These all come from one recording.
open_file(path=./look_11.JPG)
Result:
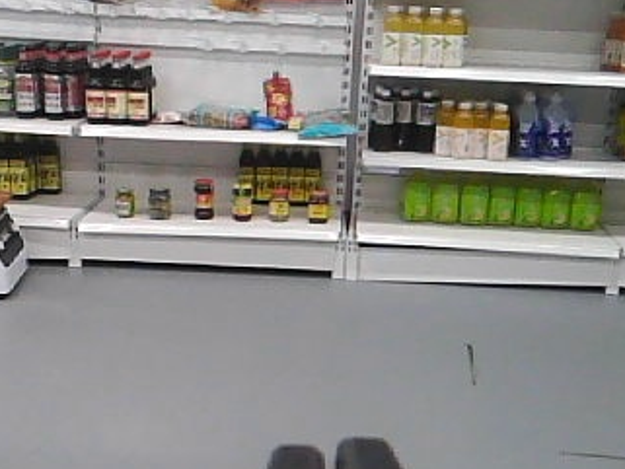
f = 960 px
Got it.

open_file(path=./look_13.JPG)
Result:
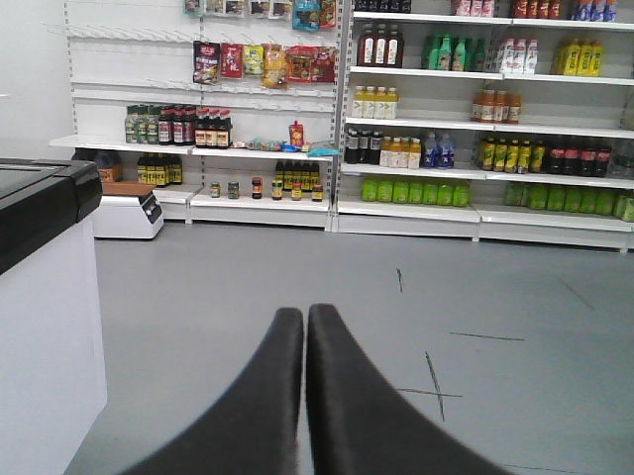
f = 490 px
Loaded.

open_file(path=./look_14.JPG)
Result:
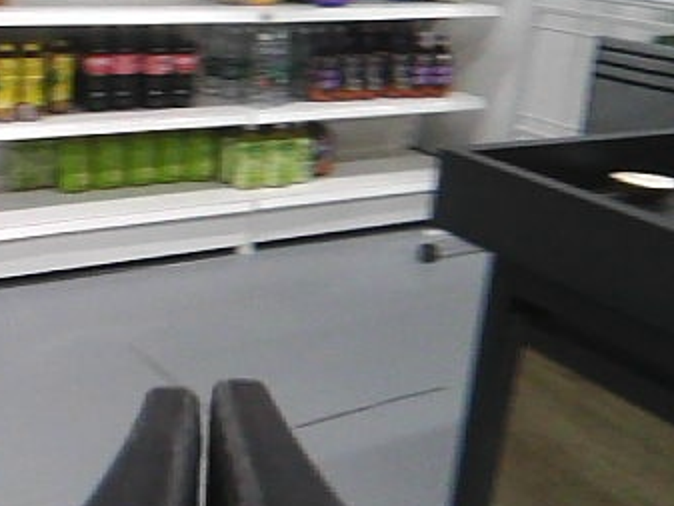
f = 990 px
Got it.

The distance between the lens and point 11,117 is 2.54 m.
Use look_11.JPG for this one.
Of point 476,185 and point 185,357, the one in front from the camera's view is point 185,357.
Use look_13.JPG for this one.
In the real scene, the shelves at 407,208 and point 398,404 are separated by 3.10 m, point to point.
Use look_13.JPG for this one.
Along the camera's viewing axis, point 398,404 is 0.08 m out.
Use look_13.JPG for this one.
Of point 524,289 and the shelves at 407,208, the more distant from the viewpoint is the shelves at 407,208.
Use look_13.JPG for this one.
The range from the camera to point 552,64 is 3.04 m.
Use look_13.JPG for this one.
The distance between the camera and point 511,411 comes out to 1.57 m.
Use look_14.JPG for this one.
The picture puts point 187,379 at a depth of 2.20 m.
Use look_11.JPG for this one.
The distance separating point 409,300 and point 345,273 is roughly 0.28 m.
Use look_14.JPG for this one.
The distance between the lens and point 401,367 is 2.37 m.
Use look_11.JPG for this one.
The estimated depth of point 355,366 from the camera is 2.51 m.
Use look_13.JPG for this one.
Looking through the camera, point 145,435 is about 1.36 m away.
